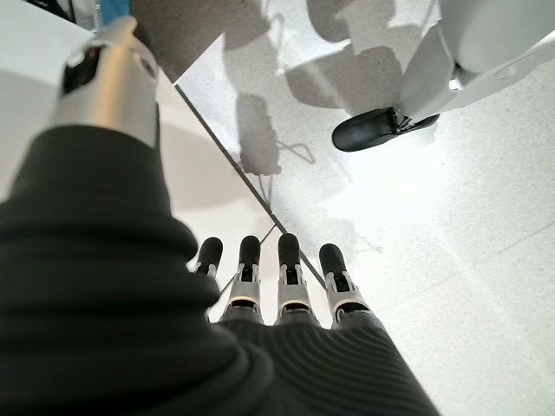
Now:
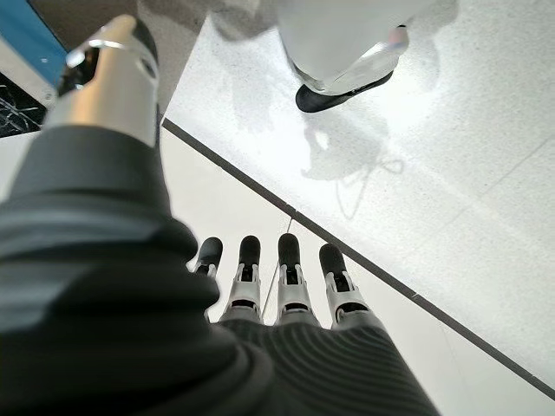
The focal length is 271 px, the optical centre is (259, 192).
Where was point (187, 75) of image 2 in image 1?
[214, 47]
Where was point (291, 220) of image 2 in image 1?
[274, 226]
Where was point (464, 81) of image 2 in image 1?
[487, 138]
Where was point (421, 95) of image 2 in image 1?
[441, 139]
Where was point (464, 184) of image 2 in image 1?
[462, 245]
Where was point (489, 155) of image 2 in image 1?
[494, 222]
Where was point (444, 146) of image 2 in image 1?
[451, 198]
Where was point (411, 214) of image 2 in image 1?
[399, 263]
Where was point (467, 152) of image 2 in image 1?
[473, 212]
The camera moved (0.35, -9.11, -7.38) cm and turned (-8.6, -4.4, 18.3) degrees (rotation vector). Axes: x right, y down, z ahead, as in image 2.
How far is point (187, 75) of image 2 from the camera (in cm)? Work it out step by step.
In image 1: (214, 47)
Lens distortion: small
Without the rotation = (214, 47) rotated by (8.6, 4.4, -18.3) degrees = (179, 14)
Shift in y = 14 − 75 = -61 px
Pixels from centre = 14 − 192 = -178 px
Depth = (focal length × move down − pixels from centre × move ahead) ÷ shift = (271 × (-9.11) − (-178) × (-7.38)) ÷ (-61) = (-2468.81 − 1313.64) ÷ (-61) = -3782.45 ÷ (-61) = 62.0 cm
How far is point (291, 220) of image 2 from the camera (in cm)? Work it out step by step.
In image 1: (274, 226)
Lens distortion: small
Without the rotation = (274, 226) rotated by (8.6, 4.4, -18.3) degrees = (298, 176)
Shift in y = 176 − 220 = -44 px
Pixels from centre = 176 − 192 = -16 px
Depth = (focal length × move down − pixels from centre × move ahead) ÷ shift = (271 × (-9.11) − (-16) × (-7.38)) ÷ (-44) = (-2468.81 − 118.08) ÷ (-44) = -2586.89 ÷ (-44) = 58.8 cm
